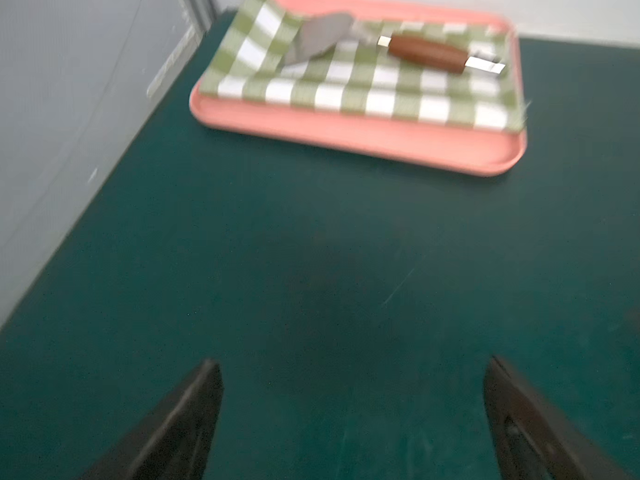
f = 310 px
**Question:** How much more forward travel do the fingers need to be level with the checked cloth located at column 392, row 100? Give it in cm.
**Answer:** 23.7cm

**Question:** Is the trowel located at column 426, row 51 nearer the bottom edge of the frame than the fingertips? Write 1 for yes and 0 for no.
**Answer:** 0

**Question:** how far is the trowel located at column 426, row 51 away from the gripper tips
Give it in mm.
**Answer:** 306mm

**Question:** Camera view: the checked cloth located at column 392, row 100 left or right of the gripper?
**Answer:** Right

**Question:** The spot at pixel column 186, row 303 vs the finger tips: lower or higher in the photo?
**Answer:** Higher

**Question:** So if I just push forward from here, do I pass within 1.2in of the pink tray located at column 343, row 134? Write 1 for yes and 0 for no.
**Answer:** 1

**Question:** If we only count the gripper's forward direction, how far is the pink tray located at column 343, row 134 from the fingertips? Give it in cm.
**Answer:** 21.6cm

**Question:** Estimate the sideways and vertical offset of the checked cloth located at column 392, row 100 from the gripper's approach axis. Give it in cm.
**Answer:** 3.8cm to the right, then 3.8cm up

